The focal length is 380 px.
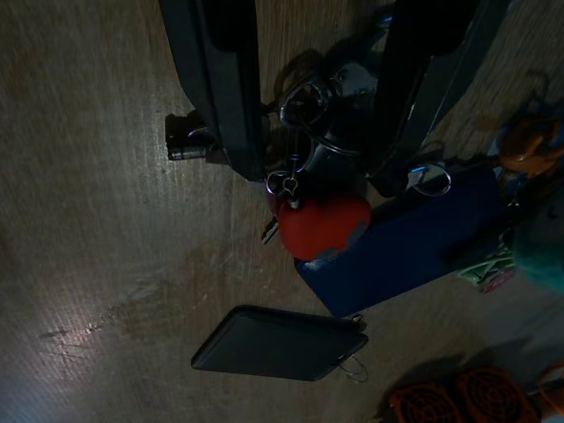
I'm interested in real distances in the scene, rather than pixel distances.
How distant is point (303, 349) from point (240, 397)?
0.087 meters

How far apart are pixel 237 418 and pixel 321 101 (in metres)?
0.296

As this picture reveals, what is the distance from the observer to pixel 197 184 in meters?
0.151

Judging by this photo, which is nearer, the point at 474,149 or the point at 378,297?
the point at 474,149

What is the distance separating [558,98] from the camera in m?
0.163

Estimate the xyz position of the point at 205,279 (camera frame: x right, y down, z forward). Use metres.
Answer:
(-0.039, 0.034, 0.191)

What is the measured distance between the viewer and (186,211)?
159 millimetres

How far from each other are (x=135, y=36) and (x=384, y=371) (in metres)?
0.314

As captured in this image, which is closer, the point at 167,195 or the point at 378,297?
the point at 167,195

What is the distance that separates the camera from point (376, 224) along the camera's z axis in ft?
0.598

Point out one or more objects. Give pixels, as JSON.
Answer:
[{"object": "keys", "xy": [271, 230]}]

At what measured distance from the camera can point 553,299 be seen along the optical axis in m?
0.302

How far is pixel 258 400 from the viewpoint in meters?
0.308

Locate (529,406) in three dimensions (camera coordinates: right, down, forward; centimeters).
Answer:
(22.8, 18.0, 34.2)

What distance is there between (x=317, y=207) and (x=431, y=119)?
0.077 meters

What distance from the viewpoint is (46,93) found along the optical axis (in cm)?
11.5

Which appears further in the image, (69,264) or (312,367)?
(312,367)

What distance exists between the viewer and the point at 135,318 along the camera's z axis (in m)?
0.199
